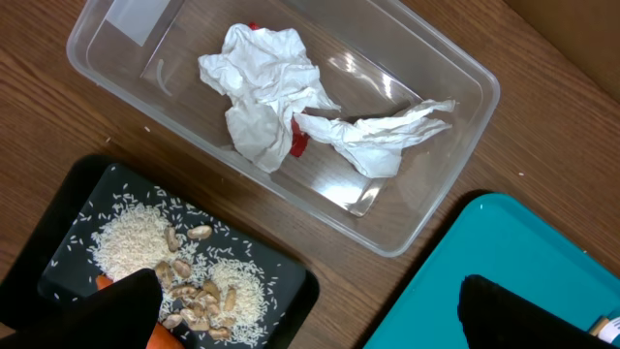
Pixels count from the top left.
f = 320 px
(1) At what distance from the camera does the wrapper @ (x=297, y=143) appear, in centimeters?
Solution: I'd say 31.9 cm.
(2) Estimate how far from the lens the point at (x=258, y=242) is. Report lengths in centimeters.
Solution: 35.1 cm or so.
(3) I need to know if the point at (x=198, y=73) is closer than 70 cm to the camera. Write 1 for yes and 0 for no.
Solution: 1
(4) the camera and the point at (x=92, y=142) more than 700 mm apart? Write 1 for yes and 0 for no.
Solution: 0
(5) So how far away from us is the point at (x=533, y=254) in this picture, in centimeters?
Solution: About 39.6 cm.
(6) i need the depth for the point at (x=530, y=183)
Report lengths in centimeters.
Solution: I'd say 39.2 cm.
